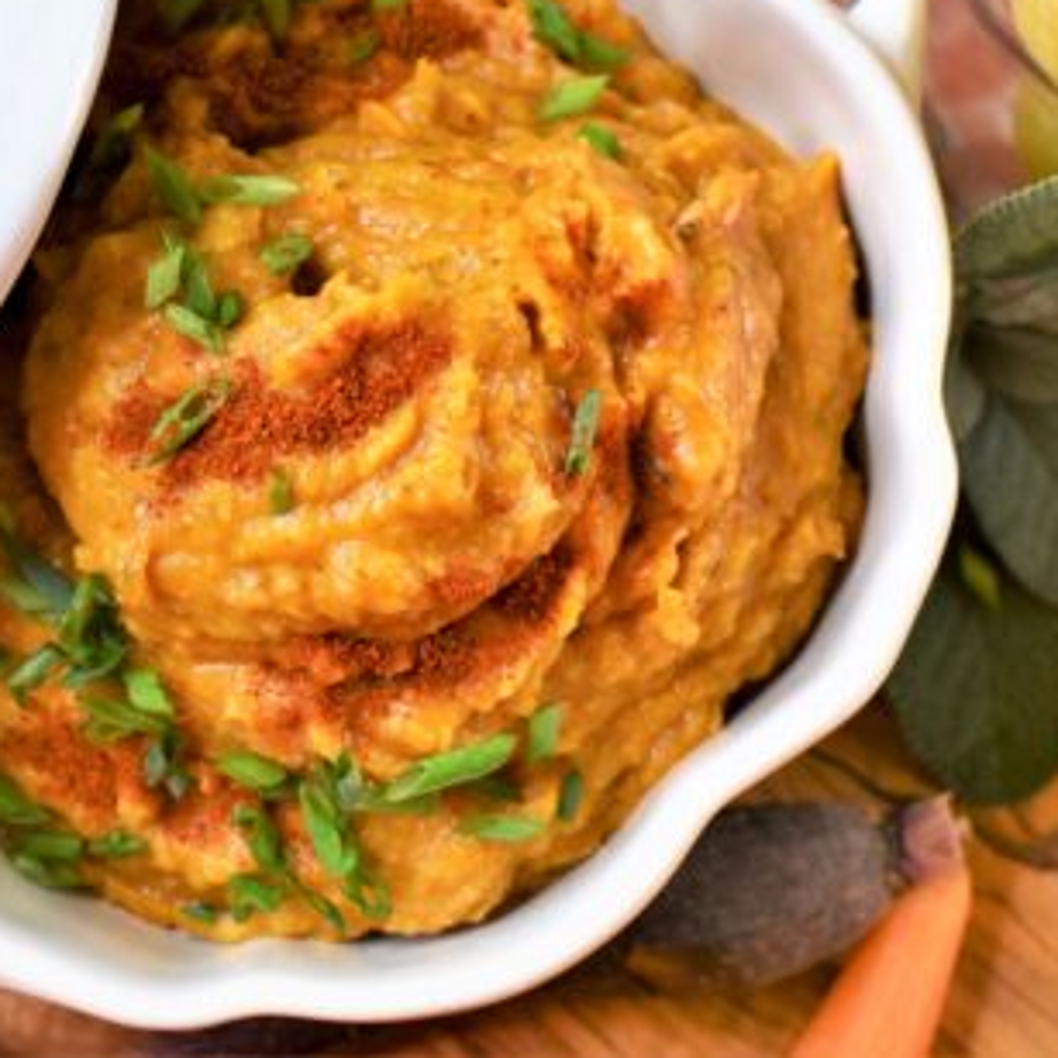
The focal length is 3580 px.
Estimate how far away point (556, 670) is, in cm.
46.6
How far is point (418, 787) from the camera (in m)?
0.458
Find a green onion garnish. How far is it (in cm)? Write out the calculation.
Location: (453, 770)
Edge pixels: (384, 794), (515, 742)
Apparent size = √((515 − 384)² + (794 − 742)²) = 141 px
Physical size ≈ 1.8 cm
Depth = focal length × physical size / apparent size = 3580 × 1.8 / 141 = 45.7 cm
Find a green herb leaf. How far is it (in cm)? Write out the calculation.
Location: (997, 687)
Edge pixels: (956, 790), (1028, 594)
Apparent size = √((1028 − 956)² + (790 − 594)²) = 209 px
Physical size ≈ 3.2 cm
Depth = focal length × physical size / apparent size = 3580 × 3.2 / 209 = 54.8 cm
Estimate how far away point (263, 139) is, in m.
0.487
